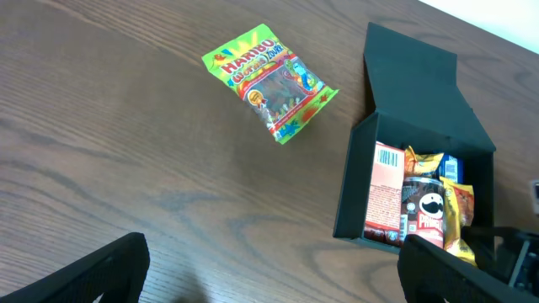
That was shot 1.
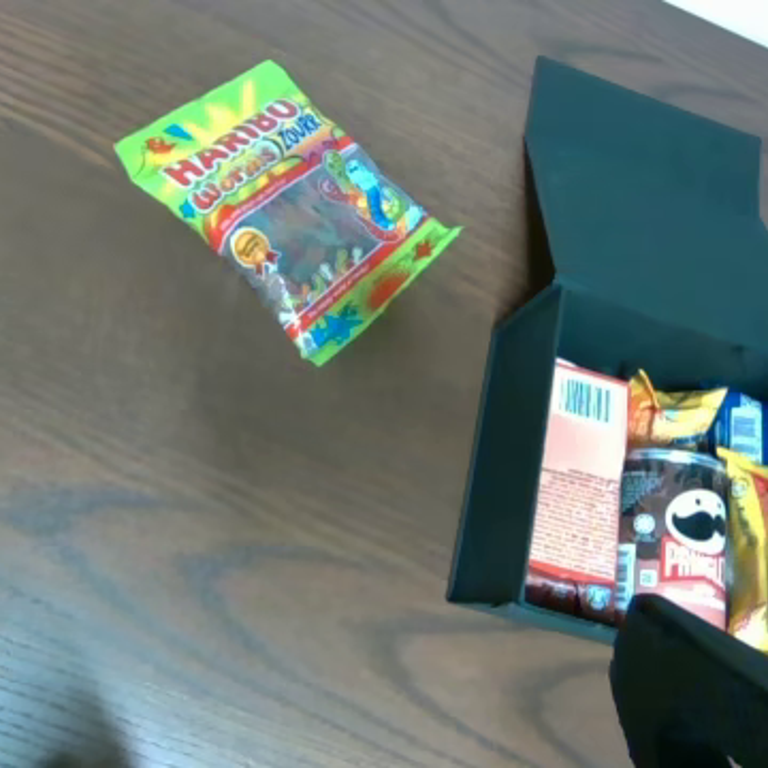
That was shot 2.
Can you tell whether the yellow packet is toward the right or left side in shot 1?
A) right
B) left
A
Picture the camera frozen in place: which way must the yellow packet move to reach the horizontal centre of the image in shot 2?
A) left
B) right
A
